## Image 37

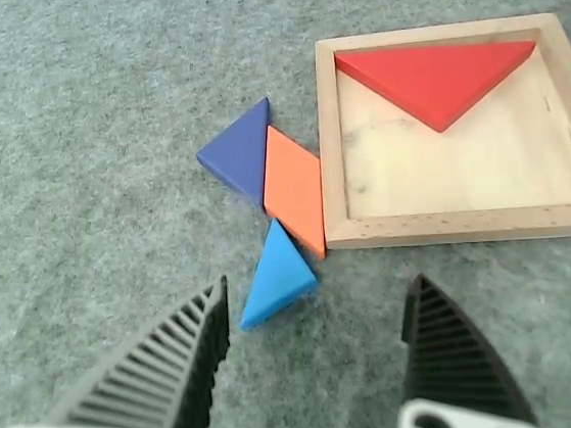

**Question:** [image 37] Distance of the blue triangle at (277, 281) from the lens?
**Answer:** 17.9 cm

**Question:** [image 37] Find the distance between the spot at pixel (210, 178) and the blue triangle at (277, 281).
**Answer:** 6.8 cm

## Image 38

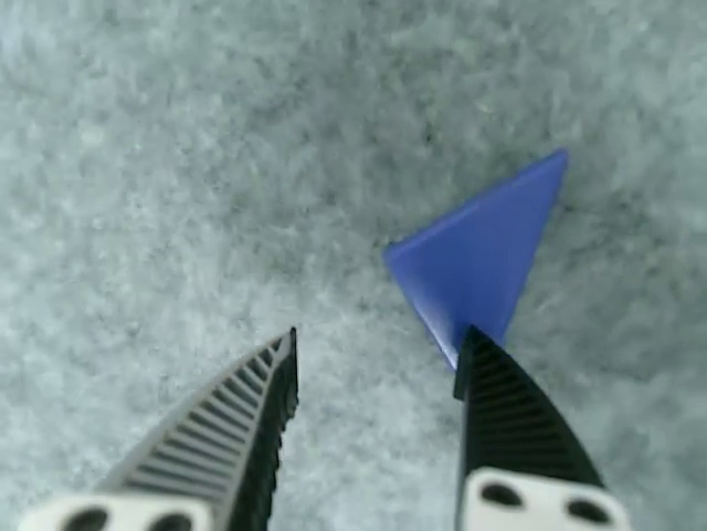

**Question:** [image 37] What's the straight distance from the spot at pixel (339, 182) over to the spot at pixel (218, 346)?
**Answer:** 11.0 cm

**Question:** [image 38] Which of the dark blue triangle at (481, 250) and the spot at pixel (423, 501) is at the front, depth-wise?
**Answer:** the dark blue triangle at (481, 250)

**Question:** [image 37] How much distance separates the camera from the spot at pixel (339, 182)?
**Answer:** 20.3 cm

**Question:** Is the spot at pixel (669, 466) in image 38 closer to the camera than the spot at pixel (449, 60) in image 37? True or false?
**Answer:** true

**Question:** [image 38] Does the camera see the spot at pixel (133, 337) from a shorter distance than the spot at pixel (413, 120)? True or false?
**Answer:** false

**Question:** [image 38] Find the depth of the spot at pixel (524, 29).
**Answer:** 11.8 cm

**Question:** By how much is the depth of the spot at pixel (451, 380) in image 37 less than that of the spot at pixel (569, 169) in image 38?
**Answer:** 3.3 cm

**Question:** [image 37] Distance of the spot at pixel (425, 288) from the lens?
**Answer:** 12.2 cm

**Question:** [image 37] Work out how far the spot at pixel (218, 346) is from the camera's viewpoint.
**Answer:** 11.2 cm

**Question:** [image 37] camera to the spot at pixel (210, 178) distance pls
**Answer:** 22.0 cm

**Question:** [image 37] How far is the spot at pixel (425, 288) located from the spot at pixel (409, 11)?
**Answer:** 18.8 cm

